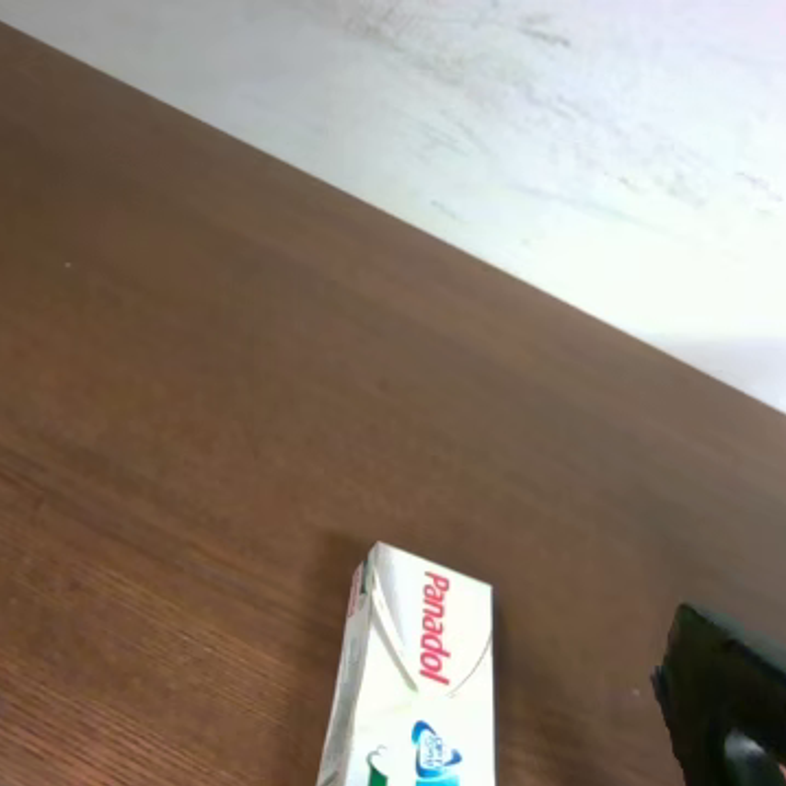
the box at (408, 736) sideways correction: right 2.6 cm
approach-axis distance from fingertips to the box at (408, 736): 8.2 cm
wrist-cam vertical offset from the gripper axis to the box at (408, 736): down 12.2 cm
